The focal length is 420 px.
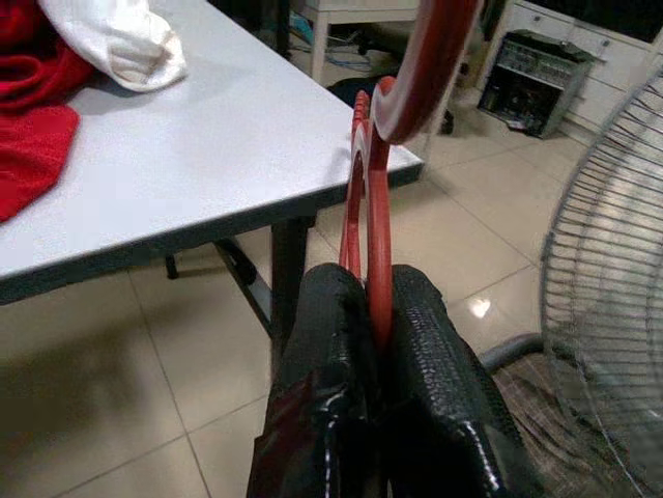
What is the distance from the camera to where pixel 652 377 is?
28.6cm

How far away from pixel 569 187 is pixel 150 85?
0.354m

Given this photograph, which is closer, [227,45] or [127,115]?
[127,115]

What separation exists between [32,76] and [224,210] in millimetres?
173

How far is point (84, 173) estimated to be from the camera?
0.816 ft

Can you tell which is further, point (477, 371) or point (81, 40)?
point (81, 40)

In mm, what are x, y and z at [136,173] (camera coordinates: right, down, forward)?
(-120, -43, 258)

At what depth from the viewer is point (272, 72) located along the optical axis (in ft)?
1.349

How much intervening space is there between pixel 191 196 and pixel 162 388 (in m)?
0.818

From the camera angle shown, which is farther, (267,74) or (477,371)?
(267,74)

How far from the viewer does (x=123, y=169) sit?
0.846 feet

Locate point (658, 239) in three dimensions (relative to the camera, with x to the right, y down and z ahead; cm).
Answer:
(22.6, -0.3, 28.6)

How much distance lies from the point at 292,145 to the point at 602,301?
263mm

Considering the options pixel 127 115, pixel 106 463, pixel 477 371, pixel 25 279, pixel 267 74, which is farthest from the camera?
pixel 106 463

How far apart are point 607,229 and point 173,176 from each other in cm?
31.7

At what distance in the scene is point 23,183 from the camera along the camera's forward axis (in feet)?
0.755

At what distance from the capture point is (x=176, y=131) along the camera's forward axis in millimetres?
302

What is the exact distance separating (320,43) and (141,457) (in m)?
1.042

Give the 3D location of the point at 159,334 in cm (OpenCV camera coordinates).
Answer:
(-42.4, 22.5, 103.2)

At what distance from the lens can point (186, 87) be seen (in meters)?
0.358

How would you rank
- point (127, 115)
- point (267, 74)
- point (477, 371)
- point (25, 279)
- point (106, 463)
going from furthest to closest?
point (106, 463), point (267, 74), point (127, 115), point (25, 279), point (477, 371)

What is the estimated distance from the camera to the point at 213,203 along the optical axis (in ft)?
0.814

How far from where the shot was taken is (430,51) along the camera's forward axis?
0.052 m
